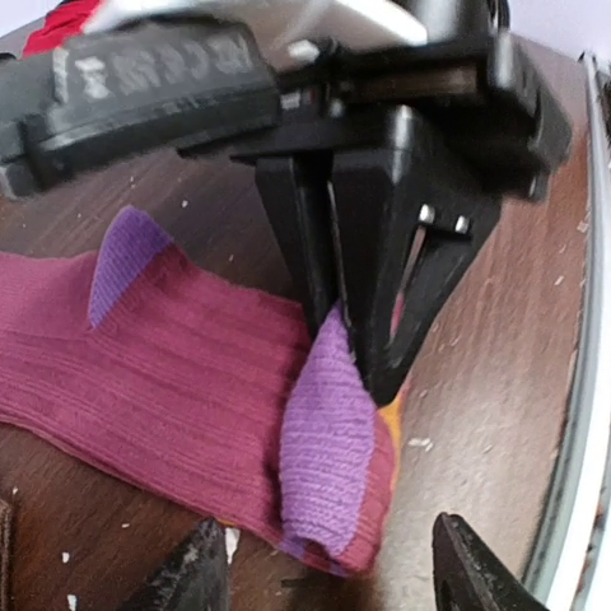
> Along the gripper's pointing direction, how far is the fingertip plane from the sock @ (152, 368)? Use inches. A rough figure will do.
2 inches forward.
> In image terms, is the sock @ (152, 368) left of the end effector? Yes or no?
yes
